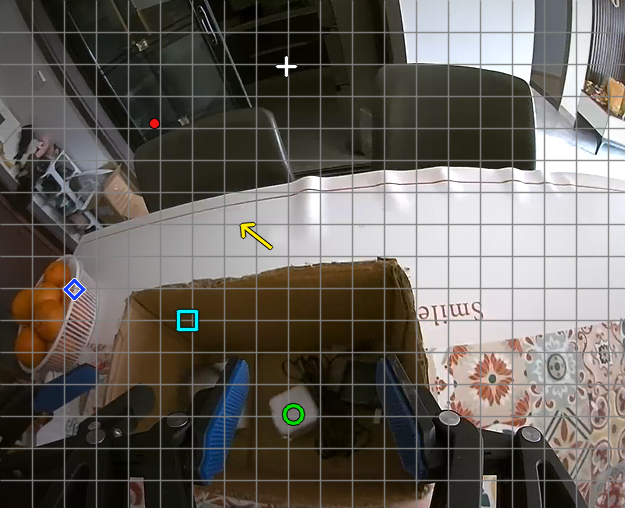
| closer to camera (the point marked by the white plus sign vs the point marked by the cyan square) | The point marked by the cyan square |
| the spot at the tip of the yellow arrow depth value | 46.5cm |
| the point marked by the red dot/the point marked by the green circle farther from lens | The point marked by the red dot |
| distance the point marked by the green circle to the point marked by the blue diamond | 42.9cm |
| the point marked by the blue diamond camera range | 37.9cm |
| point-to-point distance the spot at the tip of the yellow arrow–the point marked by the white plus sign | 288.3cm |
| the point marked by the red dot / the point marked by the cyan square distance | 153.4cm |
